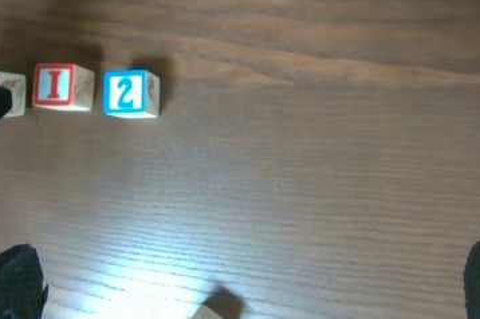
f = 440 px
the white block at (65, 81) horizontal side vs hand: Left.
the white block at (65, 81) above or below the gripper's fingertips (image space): Above.
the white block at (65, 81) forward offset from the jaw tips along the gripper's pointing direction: 211 mm.
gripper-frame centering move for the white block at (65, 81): 127 mm left, then 30 mm down.
